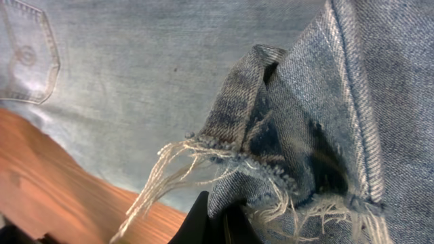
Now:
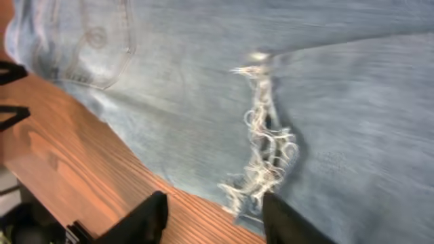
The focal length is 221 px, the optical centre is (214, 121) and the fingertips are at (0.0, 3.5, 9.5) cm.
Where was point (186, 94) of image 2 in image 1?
[107, 101]
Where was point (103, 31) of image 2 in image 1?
[31, 49]
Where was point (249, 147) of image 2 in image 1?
[159, 143]
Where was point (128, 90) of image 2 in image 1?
[61, 102]
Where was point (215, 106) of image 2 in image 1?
[130, 110]
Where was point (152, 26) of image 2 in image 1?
[72, 42]
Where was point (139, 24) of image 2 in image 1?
[60, 40]
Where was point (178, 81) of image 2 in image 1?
[100, 90]
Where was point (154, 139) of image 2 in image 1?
[86, 145]
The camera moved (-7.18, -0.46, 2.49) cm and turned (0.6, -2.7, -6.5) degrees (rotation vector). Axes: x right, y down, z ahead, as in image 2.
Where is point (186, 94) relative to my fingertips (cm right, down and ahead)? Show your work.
In image 1: (107, 101)
Lens distortion: small
Without the rotation = (107, 101) rotated by (-0.6, 2.7, 6.5) degrees = (122, 93)
Disparity in x = 122 - 186 = -64 px
Pixels from centre = 122 - 214 = -92 px
Depth = (focal length · move right - pixels from centre · move ahead) / disparity = (221 · (-7.18) - (-92) · 2.49) / (-64) = (-1586.78 - (-229.08)) / (-64) = -1357.7 / (-64) = 21.2 cm
Right of the camera = (x - centre x) · depth / focal length = (186 - 214) · 21.2 / 221 = -2.7 cm
Down from the camera = (y - centre y) · depth / focal length = (94 - 121) · 21.2 / 221 = -2.6 cm
From the fingertips = (right, down, depth) - fingertips = (-2.7, -2.6, 21.2) - (0.0, 3.5, 9.5) = (-2.7, -6.1, 11.7) cm
Between the fingers? no
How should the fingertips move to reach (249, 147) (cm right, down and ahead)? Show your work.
In image 1: (159, 143)
Lens distortion: small
Without the rotation = (159, 143) rotated by (-0.6, 2.7, 6.5) degrees = (168, 139)
Disparity in x = 168 - 249 = -81 px
Pixels from centre = 168 - 214 = -46 px
Depth = (focal length · move right - pixels from centre · move ahead) / disparity = (221 · (-7.18) - (-46) · 2.49) / (-81) = (-1586.78 - (-114.54)) / (-81) = -1472.24 / (-81) = 18.2 cm
Right of the camera = (x - centre x) · depth / focal length = (249 - 214) · 18.2 / 221 = 2.9 cm
Down from the camera = (y - centre y) · depth / focal length = (147 - 121) · 18.2 / 221 = 2.1 cm
From the fingertips = (right, down, depth) - fingertips = (2.9, 2.1, 18.2) - (0.0, 3.5, 9.5) = (2.9, -1.4, 8.7) cm
Between the fingers? no
